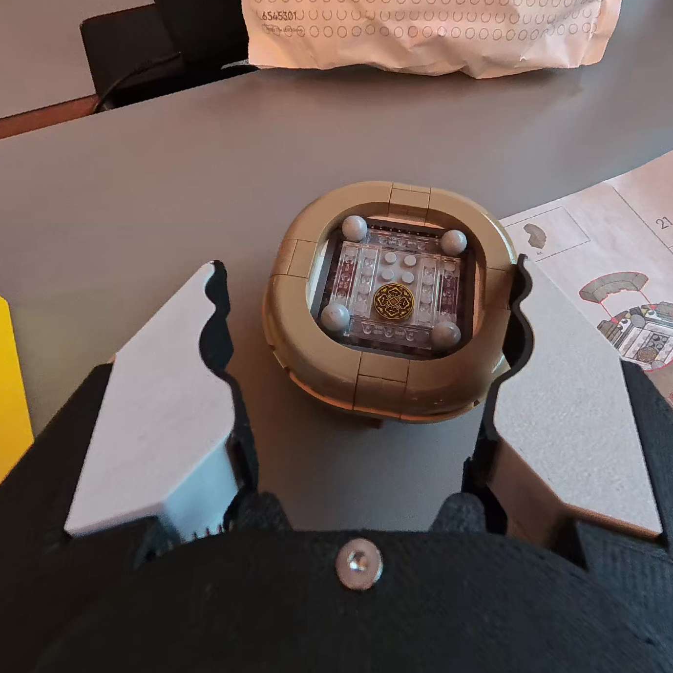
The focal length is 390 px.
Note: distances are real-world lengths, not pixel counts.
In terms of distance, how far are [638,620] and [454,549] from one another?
2.1cm

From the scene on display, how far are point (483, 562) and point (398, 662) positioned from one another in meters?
0.015

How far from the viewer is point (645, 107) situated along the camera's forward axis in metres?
0.234

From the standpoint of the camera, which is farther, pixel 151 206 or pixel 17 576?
pixel 151 206

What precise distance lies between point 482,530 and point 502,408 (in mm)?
24

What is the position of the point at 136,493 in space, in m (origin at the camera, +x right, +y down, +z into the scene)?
(-0.031, 0.024, 0.069)

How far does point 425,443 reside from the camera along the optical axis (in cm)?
17.3

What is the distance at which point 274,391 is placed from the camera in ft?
0.610

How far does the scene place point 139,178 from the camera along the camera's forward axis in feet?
0.776

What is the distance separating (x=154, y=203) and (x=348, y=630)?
0.775 feet

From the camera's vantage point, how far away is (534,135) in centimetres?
23.1

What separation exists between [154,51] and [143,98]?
0.038m

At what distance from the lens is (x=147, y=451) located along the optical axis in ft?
0.244

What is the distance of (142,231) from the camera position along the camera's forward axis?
0.222 meters

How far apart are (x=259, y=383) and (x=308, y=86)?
20.9 centimetres

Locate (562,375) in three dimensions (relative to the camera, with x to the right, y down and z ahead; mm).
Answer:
(47, 8, 80)

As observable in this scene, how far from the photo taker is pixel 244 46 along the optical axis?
0.275 meters

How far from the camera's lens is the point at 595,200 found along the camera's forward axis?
0.210 meters

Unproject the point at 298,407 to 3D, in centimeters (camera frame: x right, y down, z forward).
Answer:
(-1.6, 3.0, 18.3)
